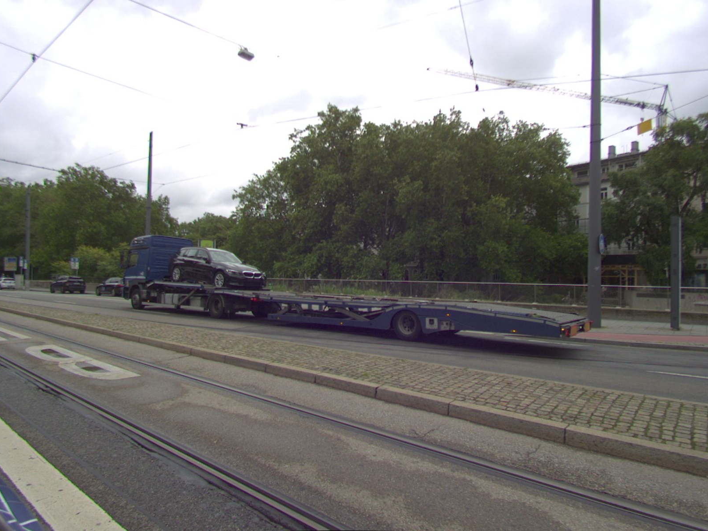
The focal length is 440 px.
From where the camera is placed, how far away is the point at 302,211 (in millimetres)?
56825

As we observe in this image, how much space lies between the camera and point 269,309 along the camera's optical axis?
1468cm

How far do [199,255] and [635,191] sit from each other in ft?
135

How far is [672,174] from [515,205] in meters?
16.5

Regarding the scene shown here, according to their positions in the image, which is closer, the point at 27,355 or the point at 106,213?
the point at 27,355

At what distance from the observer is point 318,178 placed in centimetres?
5402

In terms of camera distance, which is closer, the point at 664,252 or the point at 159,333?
the point at 159,333

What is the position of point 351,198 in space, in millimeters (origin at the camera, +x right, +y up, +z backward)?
(-406, 8643, -58908)

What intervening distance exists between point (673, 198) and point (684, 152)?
15.2 ft

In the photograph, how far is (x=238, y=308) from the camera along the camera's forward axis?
1404 centimetres

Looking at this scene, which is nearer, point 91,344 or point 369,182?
point 91,344

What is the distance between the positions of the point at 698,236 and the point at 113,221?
73541 millimetres

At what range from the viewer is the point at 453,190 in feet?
147

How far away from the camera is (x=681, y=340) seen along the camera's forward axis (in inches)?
420

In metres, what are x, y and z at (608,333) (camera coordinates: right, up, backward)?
(4.44, -1.15, -7.85)

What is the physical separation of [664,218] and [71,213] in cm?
8086

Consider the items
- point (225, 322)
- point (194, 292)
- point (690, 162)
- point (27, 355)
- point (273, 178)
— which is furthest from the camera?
point (273, 178)

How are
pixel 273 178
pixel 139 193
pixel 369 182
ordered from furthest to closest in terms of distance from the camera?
pixel 139 193 > pixel 273 178 > pixel 369 182

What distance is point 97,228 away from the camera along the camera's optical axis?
65371mm

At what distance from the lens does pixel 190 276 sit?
1666cm

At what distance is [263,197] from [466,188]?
34153 mm

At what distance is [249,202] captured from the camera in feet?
202

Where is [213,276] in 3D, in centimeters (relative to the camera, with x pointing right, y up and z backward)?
(-484, -37, -1502)
